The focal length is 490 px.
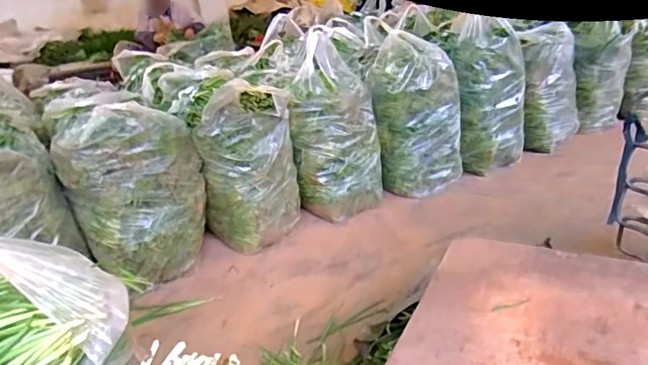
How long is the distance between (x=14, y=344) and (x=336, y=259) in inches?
40.86

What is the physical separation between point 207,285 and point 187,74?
0.720m

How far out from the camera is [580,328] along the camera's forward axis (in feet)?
1.981

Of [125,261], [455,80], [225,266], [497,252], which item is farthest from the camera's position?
[455,80]

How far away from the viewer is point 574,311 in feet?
2.077

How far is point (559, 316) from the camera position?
2.059 ft

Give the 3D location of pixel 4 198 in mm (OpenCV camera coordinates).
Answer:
(-764, 37, 1182)

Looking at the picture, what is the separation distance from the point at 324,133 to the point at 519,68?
31.43 inches

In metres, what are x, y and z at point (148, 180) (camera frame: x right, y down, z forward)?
(-0.476, -0.007, 1.344)

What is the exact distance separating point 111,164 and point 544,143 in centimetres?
165.6

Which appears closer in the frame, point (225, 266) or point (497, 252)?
point (497, 252)

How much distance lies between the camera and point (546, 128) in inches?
79.45

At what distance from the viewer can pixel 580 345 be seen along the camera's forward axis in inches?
22.72

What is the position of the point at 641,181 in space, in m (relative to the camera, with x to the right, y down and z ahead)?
(0.568, -0.002, 0.885)

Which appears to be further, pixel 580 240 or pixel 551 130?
pixel 551 130

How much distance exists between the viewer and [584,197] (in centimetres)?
164.8

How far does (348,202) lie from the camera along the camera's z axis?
165.5cm

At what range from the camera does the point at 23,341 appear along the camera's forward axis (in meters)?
0.491

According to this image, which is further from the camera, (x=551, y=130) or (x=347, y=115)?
(x=551, y=130)

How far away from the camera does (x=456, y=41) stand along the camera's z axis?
182.7 centimetres

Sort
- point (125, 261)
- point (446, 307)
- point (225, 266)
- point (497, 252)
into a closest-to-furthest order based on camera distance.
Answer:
point (446, 307) < point (497, 252) < point (125, 261) < point (225, 266)

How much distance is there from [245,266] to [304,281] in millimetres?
205

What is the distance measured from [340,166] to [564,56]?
1.089 metres
